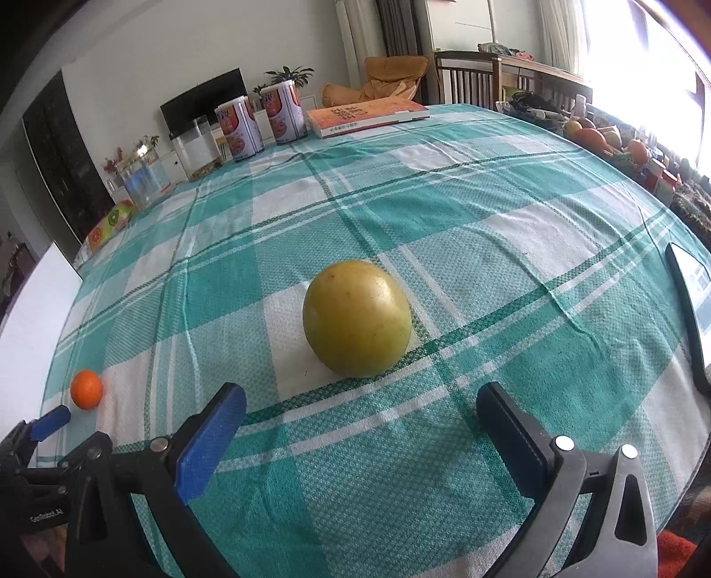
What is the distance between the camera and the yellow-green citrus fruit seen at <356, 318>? 0.100 metres
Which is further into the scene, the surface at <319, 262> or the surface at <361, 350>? The surface at <319, 262>
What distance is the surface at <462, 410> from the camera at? 0.108 metres
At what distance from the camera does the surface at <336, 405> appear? 0.120 metres
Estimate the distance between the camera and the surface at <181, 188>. 0.410 metres
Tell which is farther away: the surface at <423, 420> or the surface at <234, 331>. The surface at <234, 331>
